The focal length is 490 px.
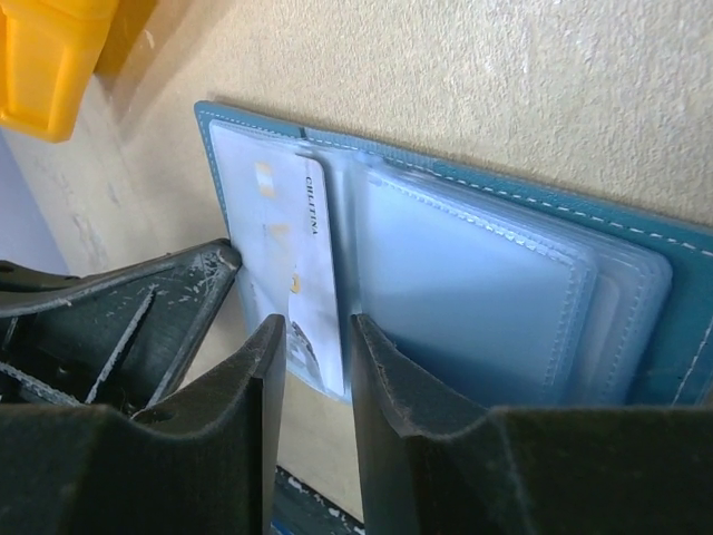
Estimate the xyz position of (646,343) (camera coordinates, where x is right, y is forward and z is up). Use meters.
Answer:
(0.053, 0.091, -0.014)

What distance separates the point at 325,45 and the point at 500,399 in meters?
0.097

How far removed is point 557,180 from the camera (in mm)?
93

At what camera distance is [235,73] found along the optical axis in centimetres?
15.1

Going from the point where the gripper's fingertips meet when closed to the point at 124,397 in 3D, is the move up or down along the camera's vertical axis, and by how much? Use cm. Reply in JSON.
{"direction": "down", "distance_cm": 3.4}

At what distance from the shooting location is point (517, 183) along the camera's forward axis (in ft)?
0.318

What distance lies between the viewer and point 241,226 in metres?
0.176

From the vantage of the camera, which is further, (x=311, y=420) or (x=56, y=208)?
(x=56, y=208)

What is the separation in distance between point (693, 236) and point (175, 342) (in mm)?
167

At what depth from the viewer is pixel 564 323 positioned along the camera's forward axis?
0.098m

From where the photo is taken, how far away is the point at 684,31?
7.1 centimetres

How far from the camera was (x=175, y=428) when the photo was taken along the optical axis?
0.065 meters

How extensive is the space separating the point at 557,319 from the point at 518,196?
0.084 ft

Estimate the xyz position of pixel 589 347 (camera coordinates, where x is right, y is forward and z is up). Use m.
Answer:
(0.046, 0.097, -0.016)

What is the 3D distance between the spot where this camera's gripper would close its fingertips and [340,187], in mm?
43

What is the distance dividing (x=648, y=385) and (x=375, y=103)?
3.24 inches

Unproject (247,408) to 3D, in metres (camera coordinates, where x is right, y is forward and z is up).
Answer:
(-0.018, 0.079, -0.023)

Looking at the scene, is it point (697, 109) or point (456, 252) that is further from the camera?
point (456, 252)

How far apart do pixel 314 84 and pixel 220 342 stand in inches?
7.18

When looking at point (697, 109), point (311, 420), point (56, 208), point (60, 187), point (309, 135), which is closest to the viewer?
point (697, 109)

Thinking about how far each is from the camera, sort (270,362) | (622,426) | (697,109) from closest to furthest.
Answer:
(622,426) < (697,109) < (270,362)

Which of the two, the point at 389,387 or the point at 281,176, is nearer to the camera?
the point at 389,387

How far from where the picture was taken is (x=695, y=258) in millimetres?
80

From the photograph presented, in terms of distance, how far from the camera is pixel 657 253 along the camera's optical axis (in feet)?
0.274

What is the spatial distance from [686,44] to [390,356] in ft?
0.241

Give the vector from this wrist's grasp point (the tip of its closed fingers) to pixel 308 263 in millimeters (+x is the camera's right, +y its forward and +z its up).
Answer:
(-3, 4, 19)

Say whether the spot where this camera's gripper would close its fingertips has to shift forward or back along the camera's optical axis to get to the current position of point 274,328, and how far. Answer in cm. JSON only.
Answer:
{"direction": "back", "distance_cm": 2.1}
